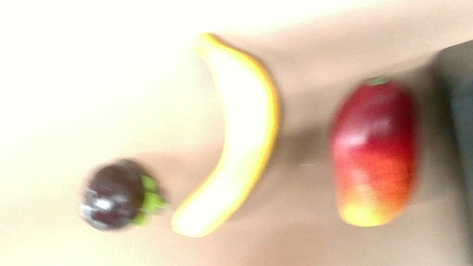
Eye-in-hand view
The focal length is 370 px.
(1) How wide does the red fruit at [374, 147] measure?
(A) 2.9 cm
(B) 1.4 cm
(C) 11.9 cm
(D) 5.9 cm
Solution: (D)
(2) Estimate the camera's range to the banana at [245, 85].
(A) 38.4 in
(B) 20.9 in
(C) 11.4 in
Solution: (C)
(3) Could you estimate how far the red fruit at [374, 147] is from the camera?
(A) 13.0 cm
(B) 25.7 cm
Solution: (B)
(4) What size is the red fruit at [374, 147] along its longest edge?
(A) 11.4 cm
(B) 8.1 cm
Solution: (A)
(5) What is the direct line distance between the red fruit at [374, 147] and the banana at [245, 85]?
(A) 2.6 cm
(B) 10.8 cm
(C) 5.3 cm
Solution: (B)
